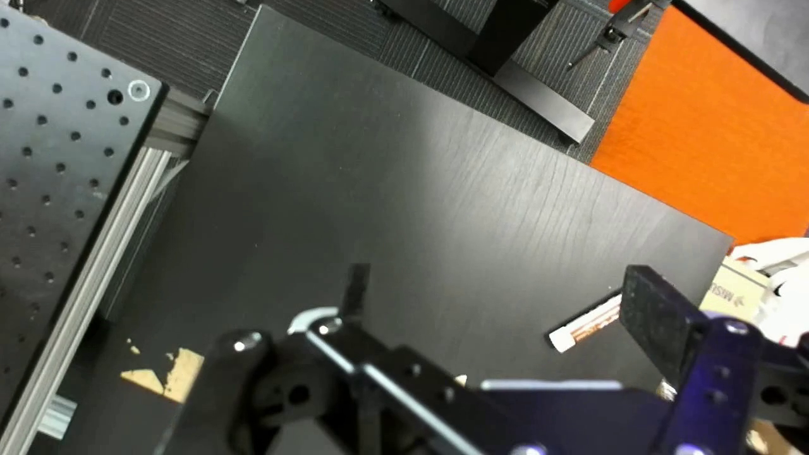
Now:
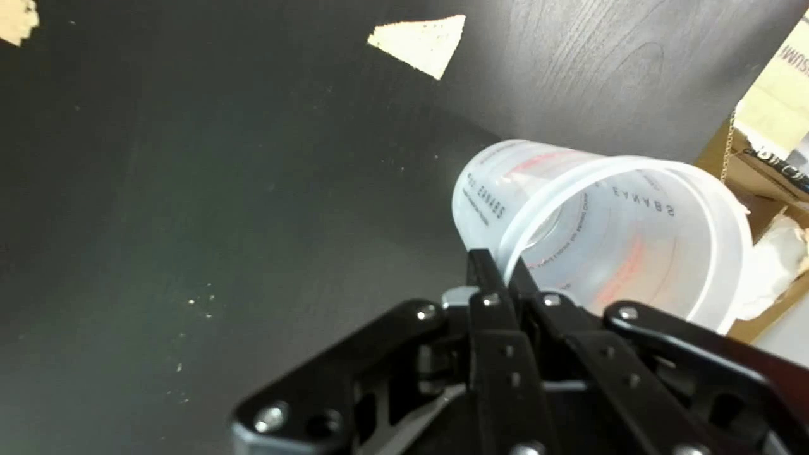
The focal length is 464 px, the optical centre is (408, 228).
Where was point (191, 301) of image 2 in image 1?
out of view
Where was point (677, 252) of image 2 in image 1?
out of view
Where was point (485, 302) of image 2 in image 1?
on the gripper
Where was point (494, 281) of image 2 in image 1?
on the gripper
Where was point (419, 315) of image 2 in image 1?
on the gripper
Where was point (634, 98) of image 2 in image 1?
hidden
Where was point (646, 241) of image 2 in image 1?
out of view
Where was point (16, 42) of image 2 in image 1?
[177, 397]
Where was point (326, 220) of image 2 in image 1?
out of view
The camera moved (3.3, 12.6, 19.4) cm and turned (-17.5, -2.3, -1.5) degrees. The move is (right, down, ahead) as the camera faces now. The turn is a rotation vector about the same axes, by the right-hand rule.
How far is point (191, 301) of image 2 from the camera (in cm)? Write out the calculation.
In image 1: out of view, so can't triangulate
Estimated depth ≈ 34.7 cm
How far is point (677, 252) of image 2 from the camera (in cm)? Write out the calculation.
In image 1: out of view, so can't triangulate
Estimated depth ≈ 19.1 cm
